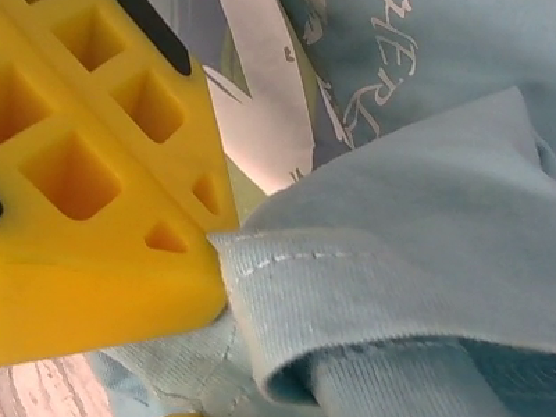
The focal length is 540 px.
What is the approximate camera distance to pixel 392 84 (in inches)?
7.23

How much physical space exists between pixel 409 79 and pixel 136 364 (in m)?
0.128

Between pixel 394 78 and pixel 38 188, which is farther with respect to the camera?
pixel 394 78

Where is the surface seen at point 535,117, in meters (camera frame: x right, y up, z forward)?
(0.071, 0.025, 0.147)

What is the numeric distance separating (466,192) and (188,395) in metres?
0.062

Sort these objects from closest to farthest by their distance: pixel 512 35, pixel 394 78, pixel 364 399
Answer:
pixel 364 399 → pixel 512 35 → pixel 394 78

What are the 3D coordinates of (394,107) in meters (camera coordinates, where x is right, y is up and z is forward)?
(0.039, 0.033, 0.180)

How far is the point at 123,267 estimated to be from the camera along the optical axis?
7.0 centimetres

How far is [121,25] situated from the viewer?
8.6 cm

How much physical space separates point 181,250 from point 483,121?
74 mm

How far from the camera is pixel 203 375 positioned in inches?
3.63

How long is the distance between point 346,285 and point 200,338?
31 millimetres

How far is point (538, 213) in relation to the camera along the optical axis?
93mm

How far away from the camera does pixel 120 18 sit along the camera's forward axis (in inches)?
3.41

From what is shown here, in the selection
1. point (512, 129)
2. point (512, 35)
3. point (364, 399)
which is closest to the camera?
point (364, 399)

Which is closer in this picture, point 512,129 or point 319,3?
point 512,129

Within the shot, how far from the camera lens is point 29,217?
0.211 ft

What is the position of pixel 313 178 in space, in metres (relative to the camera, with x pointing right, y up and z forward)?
(0.008, 0.006, 0.115)

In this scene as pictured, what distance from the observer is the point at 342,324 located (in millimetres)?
66

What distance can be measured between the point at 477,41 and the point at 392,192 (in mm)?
73

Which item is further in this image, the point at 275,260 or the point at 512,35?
the point at 512,35

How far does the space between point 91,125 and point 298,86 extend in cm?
10.4

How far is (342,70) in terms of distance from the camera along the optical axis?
0.201 m
